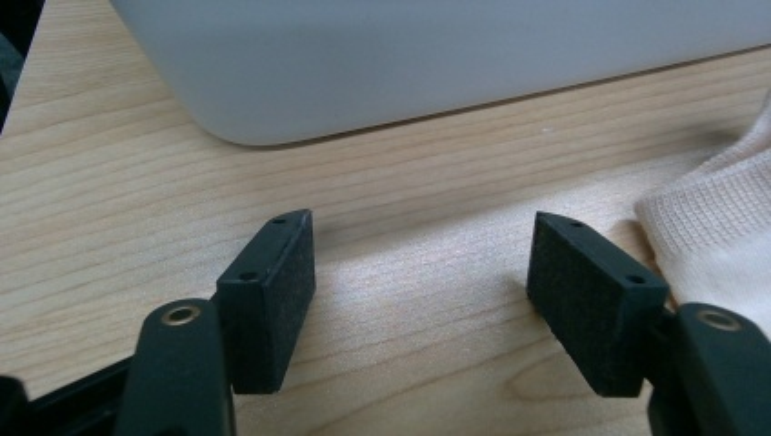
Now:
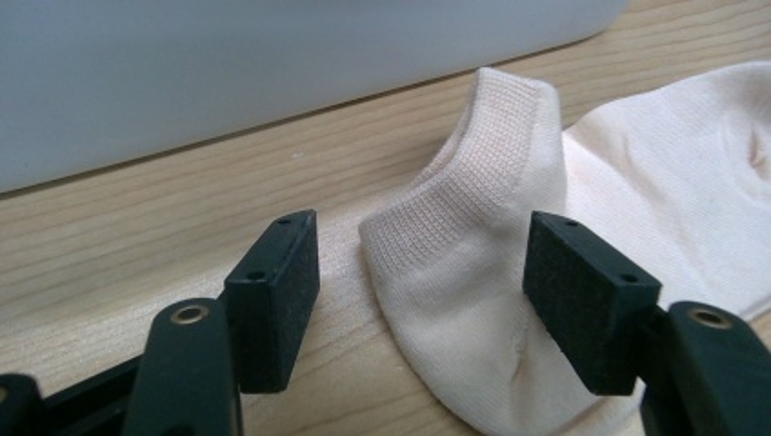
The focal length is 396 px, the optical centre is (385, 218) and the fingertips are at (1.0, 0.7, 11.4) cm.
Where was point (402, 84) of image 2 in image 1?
[648, 67]
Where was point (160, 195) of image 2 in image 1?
[426, 155]
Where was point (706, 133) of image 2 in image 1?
out of view
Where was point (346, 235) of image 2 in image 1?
[610, 211]
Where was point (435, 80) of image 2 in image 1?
[683, 64]
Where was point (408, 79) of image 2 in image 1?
[654, 62]
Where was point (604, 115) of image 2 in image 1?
out of view
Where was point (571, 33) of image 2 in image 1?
out of view
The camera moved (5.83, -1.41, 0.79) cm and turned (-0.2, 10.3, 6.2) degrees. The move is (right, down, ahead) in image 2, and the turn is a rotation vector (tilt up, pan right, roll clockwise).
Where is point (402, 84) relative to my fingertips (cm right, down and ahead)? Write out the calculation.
Match in image 1: (648, 67)
Lens distortion: small
Corrected for the turn = (648, 67) rotated by (0.2, -10.3, -6.2) degrees = (540, 58)
Parallax in x = 540 - 402 = 138 px
Pixels from centre = 540 - 385 = 155 px
Depth = (focal length · move right - pixels from centre · move ahead) / parallax = (396 · 5.83 - 155 · 0.79) / 138 = (2308.68 - 122.45) / 138 = 2186.23 / 138 = 15.8 cm
Right of the camera = (x - centre x) · depth / focal length = (402 - 385) · 15.8 / 396 = 0.7 cm
Down from the camera = (y - centre y) · depth / focal length = (84 - 218) · 15.8 / 396 = -5.3 cm
From the fingertips = (right, down, depth) - fingertips = (0.7, -5.3, 15.8) - (1.0, 0.7, 11.4) = (-0.3, -6.0, 4.4) cm
Is that point where the fingertips would close? no
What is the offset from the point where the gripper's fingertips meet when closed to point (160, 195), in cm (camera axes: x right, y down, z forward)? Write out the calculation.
Match in image 1: (426, 155)
Lens distortion: small
Corrected for the turn = (426, 155) rotated by (0.2, -10.3, -6.2) degrees = (348, 153)
Parallax in x = 348 - 160 = 188 px
Pixels from centre = 348 - 385 = -37 px
Depth = (focal length · move right - pixels from centre · move ahead) / parallax = (396 · 5.83 - (-37) · 0.79) / 188 = (2308.68 - (-29.23)) / 188 = 2337.91 / 188 = 12.4 cm
Right of the camera = (x - centre x) · depth / focal length = (160 - 385) · 12.4 / 396 = -7.0 cm
Down from the camera = (y - centre y) · depth / focal length = (195 - 218) · 12.4 / 396 = -0.7 cm
From the fingertips = (right, down, depth) - fingertips = (-7.0, -0.7, 12.4) - (1.0, 0.7, 11.4) = (-8.0, -1.4, 1.0) cm
Is that point where the fingertips would close? no
